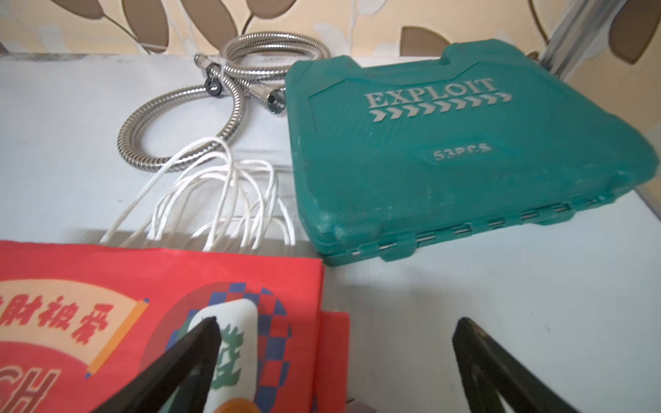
Gripper-to-tool case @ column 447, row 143 alignment offset, please. I need it in cm.
Answer: Move 7.6 cm to the right and 5.0 cm up.
How far ahead of your fingertips is the tool case, counting only the way the gripper faces? I need it in cm.
Answer: 10.0 cm from the fingertips.
